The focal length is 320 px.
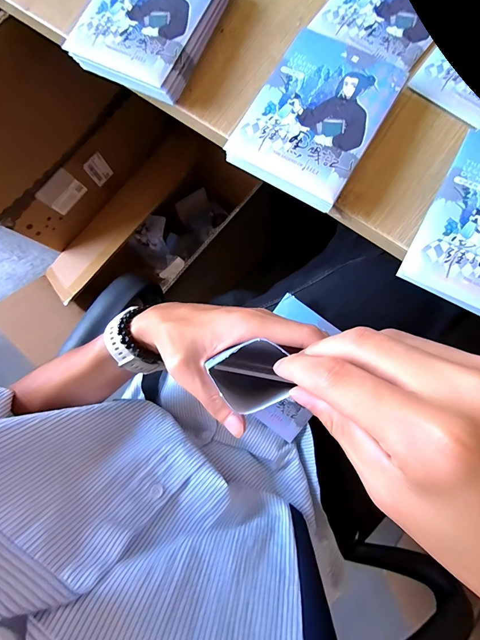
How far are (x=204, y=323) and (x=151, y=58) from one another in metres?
0.25

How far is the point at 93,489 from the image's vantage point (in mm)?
278

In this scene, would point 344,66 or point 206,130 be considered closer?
point 344,66

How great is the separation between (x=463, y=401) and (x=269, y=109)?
0.908 ft

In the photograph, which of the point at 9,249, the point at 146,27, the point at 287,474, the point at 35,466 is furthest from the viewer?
the point at 9,249

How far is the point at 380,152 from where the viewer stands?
0.970 feet

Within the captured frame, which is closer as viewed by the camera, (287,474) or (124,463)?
(124,463)

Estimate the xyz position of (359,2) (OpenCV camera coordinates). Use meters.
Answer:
(0.116, -0.309, 0.299)

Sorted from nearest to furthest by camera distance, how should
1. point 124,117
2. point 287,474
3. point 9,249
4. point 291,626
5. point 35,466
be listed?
point 291,626, point 35,466, point 287,474, point 124,117, point 9,249

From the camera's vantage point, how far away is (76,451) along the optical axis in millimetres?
286

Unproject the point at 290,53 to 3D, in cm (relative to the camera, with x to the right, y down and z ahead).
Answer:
(4.6, -24.2, 28.1)

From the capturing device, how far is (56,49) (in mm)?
454

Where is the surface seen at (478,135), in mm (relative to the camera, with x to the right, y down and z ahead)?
(202, -157, 261)

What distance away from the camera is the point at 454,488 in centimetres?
10.3

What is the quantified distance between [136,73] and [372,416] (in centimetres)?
35.0

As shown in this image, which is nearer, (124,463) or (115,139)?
(124,463)

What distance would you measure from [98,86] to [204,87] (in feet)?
1.16

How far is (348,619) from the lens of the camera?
34.85 inches

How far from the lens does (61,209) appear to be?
674 millimetres

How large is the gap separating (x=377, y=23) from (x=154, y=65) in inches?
8.59

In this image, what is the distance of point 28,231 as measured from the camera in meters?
0.65

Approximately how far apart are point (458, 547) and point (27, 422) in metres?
0.29

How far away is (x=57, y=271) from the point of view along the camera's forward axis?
0.74 meters
